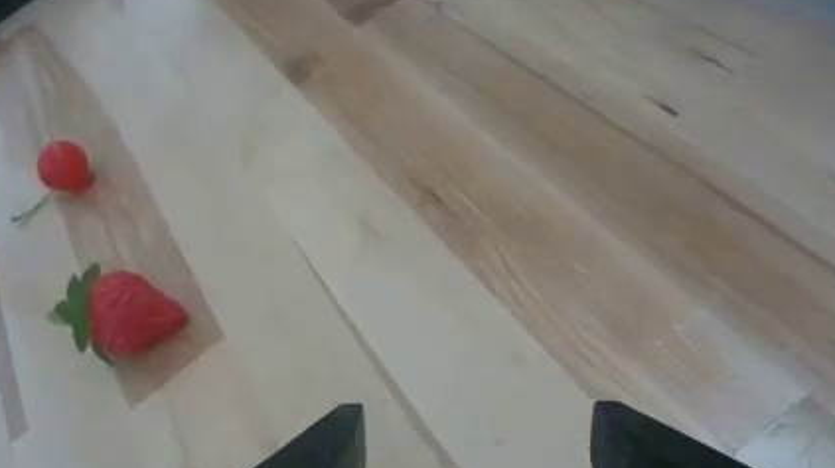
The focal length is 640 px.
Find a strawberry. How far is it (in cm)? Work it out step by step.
Pixel: (125, 318)
Edge pixels: (69, 283), (154, 345)
Apparent span = sqrt((154 - 69)^2 + (345 - 283)^2) = 105 px
Real span ≈ 3.9 cm
Depth = focal length * real span / apparent span = 640 * 3.9 / 105 = 23.8 cm
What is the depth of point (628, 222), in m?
0.215
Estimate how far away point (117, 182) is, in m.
0.326
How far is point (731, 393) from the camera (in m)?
0.177
